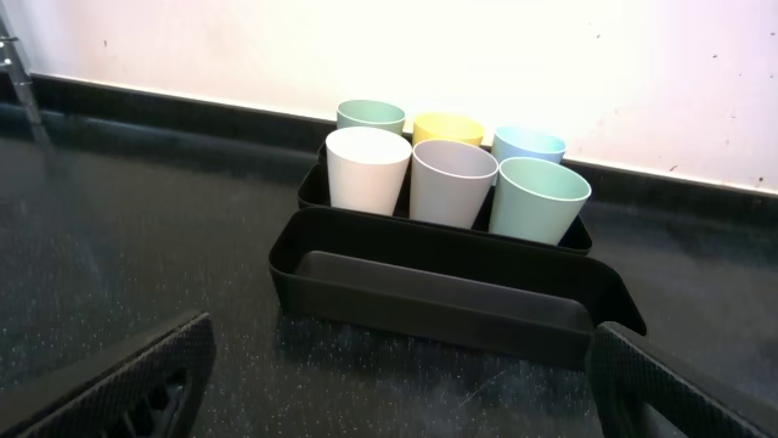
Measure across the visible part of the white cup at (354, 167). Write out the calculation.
Physical size ≈ 6.8 cm
Endpoints: (327, 163), (404, 175)
Size in the image = √((404 − 327)² + (175 − 163)²) = 78 px
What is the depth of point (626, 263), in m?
0.397
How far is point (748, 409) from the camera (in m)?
0.061
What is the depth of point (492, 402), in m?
0.251
